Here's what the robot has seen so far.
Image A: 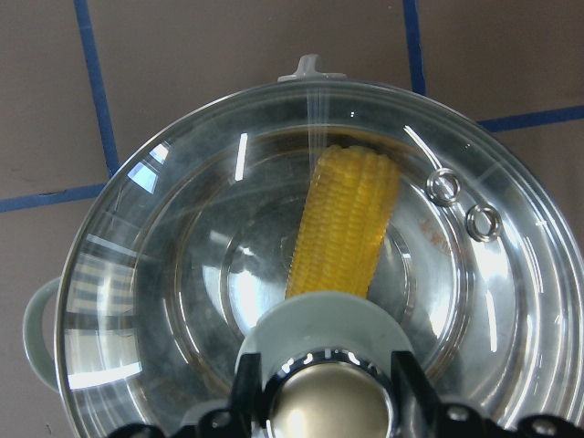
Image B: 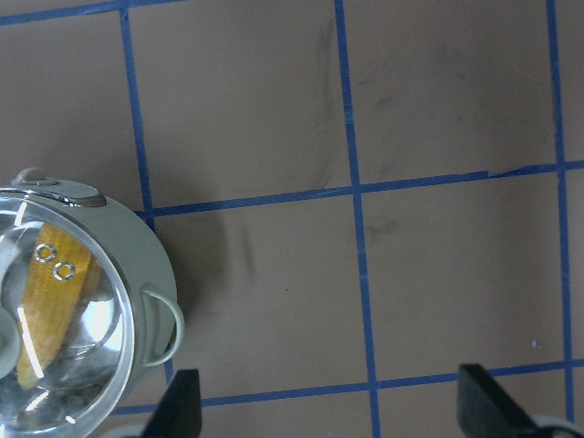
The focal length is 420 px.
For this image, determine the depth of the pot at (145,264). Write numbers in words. forty-one centimetres
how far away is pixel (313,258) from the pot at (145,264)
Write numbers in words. nineteen centimetres
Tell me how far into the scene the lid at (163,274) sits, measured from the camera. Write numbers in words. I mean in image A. twenty-four centimetres
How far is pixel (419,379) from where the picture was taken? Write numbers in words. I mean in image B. fifty-one centimetres
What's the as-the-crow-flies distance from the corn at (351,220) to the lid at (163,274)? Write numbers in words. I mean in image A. eleven centimetres
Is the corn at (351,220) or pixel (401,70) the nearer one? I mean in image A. the corn at (351,220)
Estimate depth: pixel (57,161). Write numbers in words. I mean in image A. thirty-three centimetres
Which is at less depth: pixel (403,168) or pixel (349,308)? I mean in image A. pixel (349,308)
